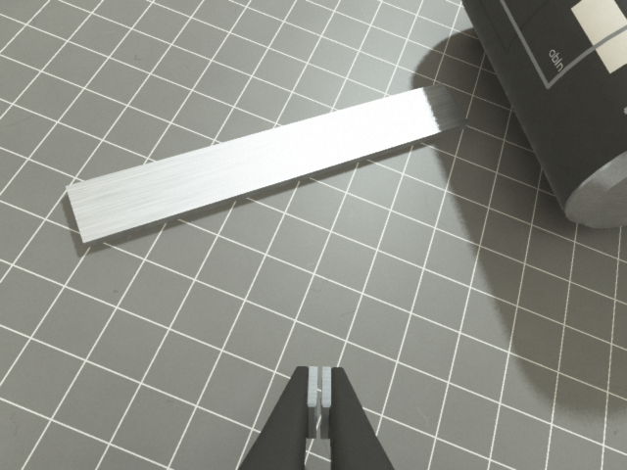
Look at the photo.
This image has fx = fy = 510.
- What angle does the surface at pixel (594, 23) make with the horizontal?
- 56 degrees.
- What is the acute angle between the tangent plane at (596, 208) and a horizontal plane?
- 90 degrees.
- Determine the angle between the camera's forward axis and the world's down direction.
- 27 degrees.
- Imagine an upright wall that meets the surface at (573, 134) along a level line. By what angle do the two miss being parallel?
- 3 degrees.
